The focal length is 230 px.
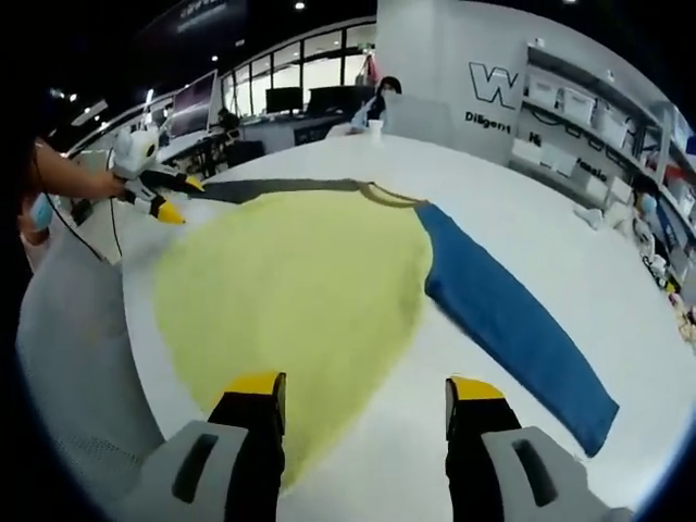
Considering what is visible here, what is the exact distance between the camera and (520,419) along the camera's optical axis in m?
0.133

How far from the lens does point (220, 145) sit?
3.549 metres

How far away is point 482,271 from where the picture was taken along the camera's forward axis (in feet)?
0.874

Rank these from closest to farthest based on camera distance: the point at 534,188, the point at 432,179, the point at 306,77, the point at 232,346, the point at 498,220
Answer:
the point at 232,346 → the point at 498,220 → the point at 432,179 → the point at 534,188 → the point at 306,77

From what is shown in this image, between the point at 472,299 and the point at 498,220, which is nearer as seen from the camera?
the point at 472,299

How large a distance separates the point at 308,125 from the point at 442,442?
2.456m

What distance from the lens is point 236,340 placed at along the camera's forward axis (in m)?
0.186

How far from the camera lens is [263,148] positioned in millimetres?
2160

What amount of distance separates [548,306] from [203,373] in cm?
39.7

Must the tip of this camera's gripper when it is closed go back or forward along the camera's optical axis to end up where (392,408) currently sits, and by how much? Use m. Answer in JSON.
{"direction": "forward", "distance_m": 0.026}

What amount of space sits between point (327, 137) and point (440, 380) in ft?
6.707

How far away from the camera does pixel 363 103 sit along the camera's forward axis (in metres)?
2.069

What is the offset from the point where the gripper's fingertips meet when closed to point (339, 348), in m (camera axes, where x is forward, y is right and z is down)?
(0.062, -0.029, 0.010)

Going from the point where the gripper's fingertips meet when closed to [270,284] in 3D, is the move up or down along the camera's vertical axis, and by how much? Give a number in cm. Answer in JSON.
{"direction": "up", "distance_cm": 4.2}

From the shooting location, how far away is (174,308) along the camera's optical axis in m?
0.207

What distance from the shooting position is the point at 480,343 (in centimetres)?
19.5

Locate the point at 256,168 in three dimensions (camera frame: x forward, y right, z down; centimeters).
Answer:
(58.3, -30.9, -30.9)

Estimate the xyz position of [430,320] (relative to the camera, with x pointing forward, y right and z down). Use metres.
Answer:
(0.217, 0.069, 0.048)

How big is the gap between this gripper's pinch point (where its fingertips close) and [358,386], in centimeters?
5.3

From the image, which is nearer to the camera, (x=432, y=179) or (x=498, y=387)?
(x=498, y=387)

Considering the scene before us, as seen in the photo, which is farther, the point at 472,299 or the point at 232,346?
the point at 472,299

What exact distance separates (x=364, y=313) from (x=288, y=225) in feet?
0.625

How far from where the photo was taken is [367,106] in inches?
70.53

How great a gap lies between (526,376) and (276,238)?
0.344 meters

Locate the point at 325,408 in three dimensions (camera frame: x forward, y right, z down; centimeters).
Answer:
(15.0, -2.6, 10.2)

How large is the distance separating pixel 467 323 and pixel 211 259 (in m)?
0.328

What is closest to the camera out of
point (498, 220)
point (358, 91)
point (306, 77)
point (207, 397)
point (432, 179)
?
point (207, 397)
